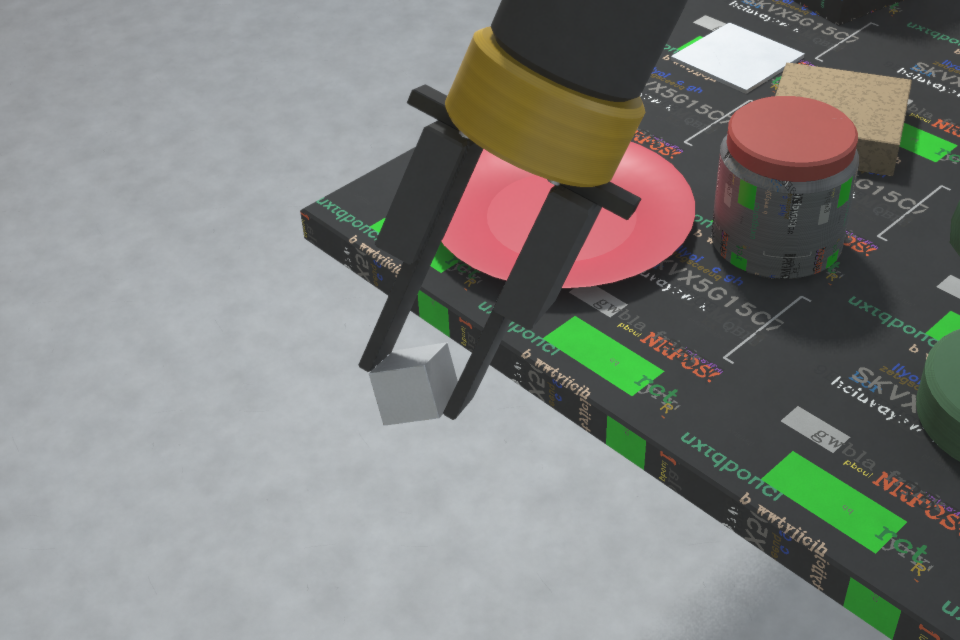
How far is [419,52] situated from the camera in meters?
2.665

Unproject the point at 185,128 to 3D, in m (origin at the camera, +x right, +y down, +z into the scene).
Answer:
(-0.567, -0.368, 2.476)

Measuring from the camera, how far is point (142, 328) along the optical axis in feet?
6.697

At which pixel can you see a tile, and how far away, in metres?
(737, 57), 1.080 metres

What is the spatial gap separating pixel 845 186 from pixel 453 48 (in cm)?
193.2

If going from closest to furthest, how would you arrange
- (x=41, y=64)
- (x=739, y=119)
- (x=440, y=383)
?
(x=440, y=383)
(x=739, y=119)
(x=41, y=64)

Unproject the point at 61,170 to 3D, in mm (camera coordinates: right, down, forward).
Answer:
(-775, -277, 2383)

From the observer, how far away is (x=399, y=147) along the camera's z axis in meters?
2.403

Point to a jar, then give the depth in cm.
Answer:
[785,187], 81.4 cm

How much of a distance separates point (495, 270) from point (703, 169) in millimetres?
205

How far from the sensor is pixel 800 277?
86.1 cm

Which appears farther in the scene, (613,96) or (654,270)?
(654,270)

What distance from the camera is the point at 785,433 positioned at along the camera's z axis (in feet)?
2.497

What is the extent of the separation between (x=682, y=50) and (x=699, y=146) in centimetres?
13.9

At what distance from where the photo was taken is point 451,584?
1647mm

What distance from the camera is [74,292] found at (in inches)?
83.24

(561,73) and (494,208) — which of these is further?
(494,208)

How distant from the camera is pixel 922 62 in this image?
3.515 feet

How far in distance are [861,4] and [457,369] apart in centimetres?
96.8
